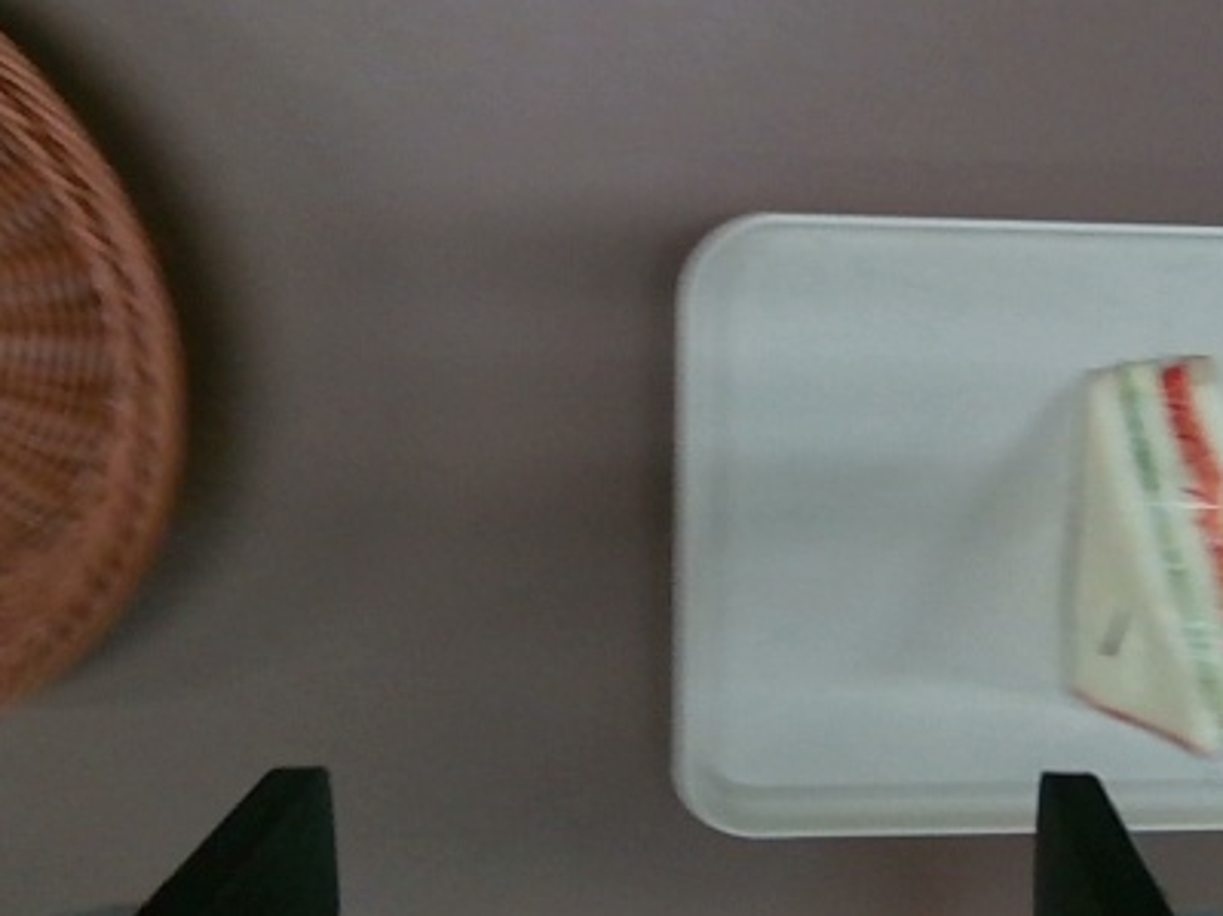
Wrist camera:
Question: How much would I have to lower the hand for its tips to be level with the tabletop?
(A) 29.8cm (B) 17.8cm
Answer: A

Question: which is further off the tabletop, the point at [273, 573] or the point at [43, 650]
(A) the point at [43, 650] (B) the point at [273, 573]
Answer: A

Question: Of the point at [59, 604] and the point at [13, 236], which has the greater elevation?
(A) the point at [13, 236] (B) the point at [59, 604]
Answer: B

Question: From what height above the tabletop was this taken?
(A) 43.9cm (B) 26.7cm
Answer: A

